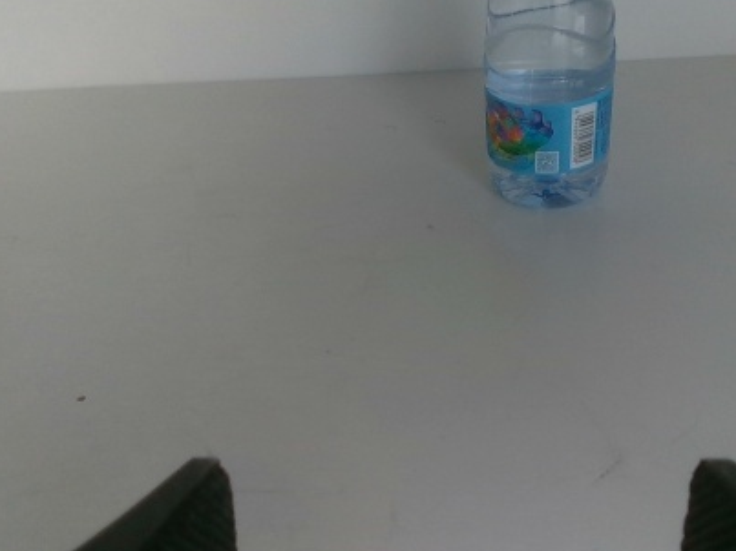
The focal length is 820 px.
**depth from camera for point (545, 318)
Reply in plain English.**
From where the picture was taken, point (545, 318) is about 37.7 centimetres away.

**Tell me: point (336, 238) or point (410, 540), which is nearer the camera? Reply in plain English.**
Between point (410, 540) and point (336, 238), the nearer to the camera turns out to be point (410, 540).

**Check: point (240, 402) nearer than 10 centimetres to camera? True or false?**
false

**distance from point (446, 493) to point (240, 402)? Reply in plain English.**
Point (240, 402) lies at a distance from point (446, 493) of about 10.0 centimetres.

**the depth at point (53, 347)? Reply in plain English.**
Relative to the camera, point (53, 347) sits at a depth of 39.1 centimetres.

